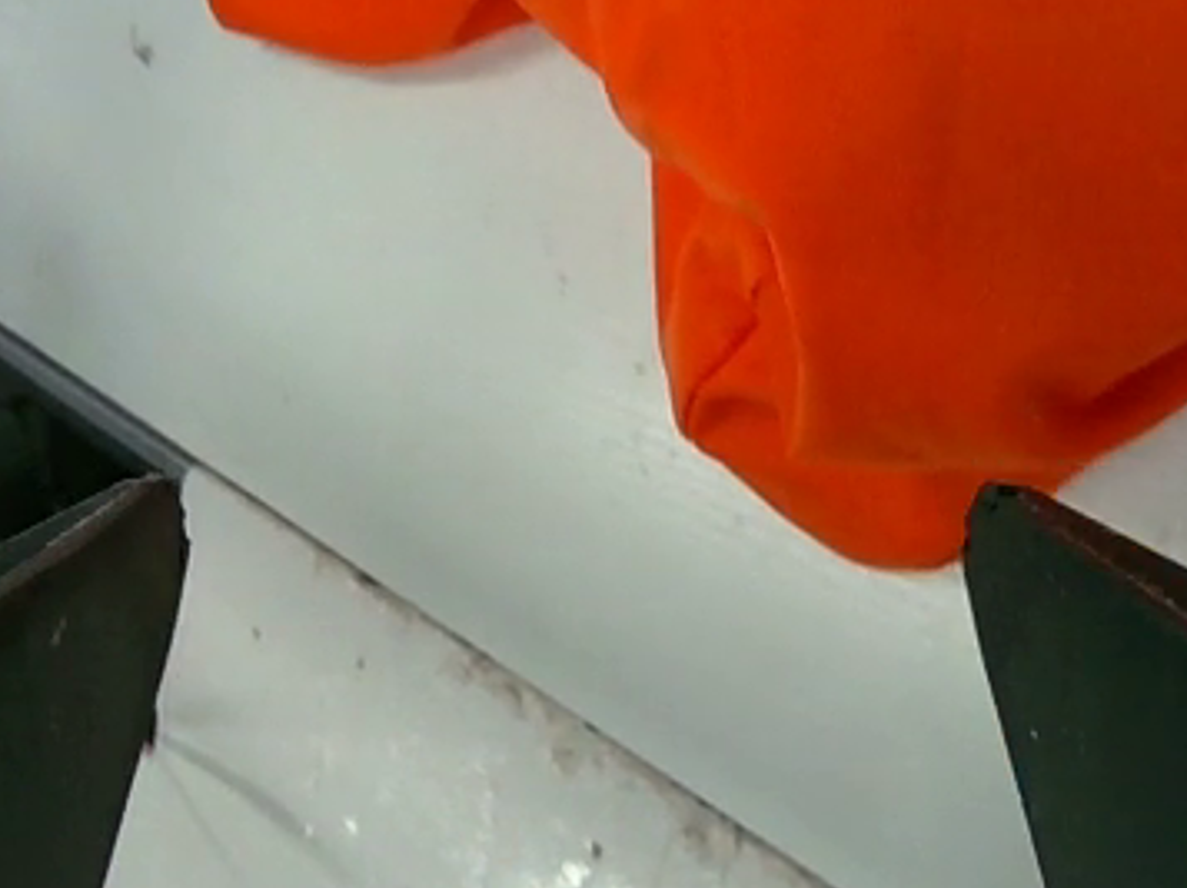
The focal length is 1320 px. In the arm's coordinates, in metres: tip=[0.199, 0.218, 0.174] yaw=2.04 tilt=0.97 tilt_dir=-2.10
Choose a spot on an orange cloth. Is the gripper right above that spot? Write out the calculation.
Orange cloth: at (1012, 41)
Where the gripper would land: (893, 417)
Gap right in the picture ≈ 0.019 m
Gap up in the picture ≈ 0.059 m
Picture right, in the arm's axes = (cos(yaw), sin(yaw)) = (cos(2.04), sin(2.04)) = (-0.452, 0.892)
Picture up, in the arm's axes = (-sin(yaw), cos(yaw)) = (-0.892, -0.452)
Move = gap right * picture right + gap up * picture up = 0.019 * (-0.452, 0.892) + 0.059 * (-0.892, -0.452) = (-0.061, -0.010) m
Goal = tip + move = (0.199, 0.218) + (-0.061, -0.010) = (0.138, 0.208) m
Distance to move = sqrt((-0.061)^2 + (-0.010)^2) = 0.062 m
Lined up (within 0.02 m)? 0.062 >= 0.02, so no
